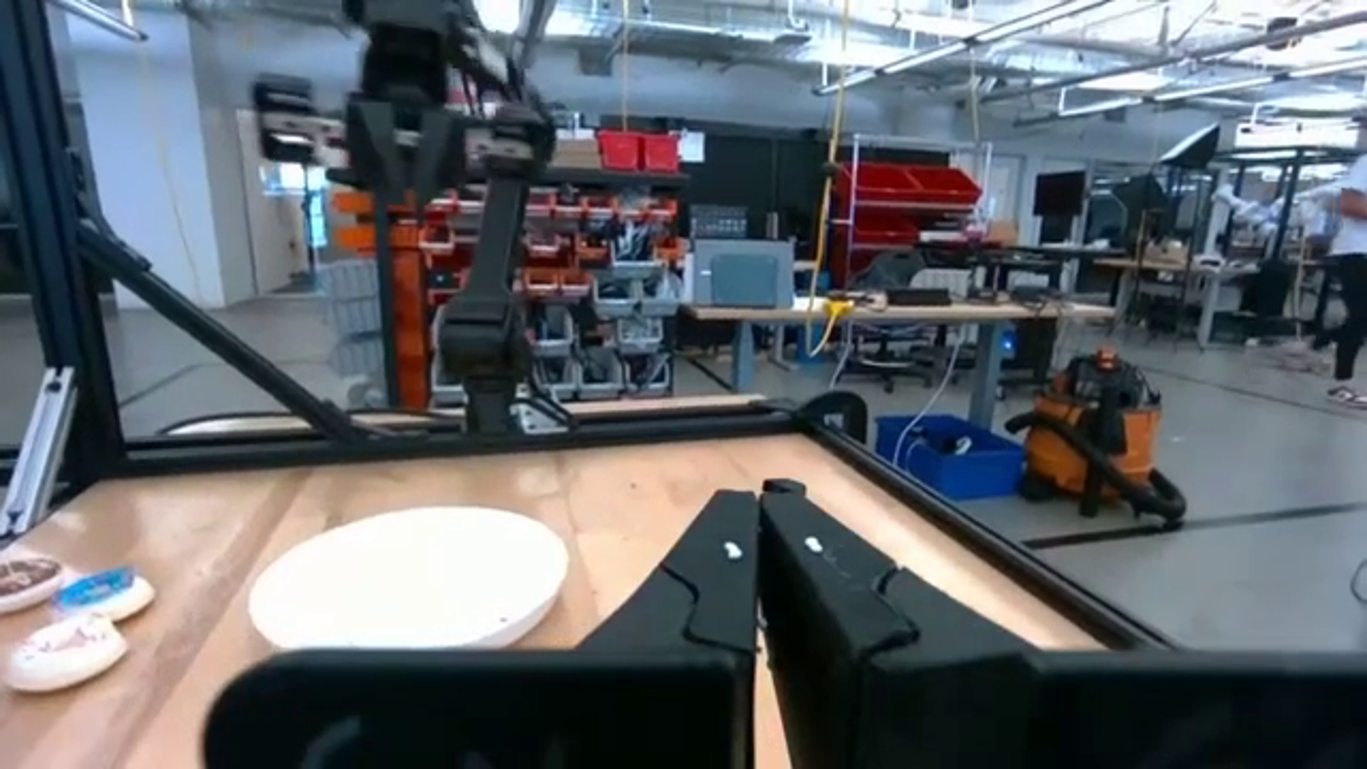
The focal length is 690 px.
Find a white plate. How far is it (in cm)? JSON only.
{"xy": [430, 577], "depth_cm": 47.7}
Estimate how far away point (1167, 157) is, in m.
5.056
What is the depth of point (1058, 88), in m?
5.215
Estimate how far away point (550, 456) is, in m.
0.754
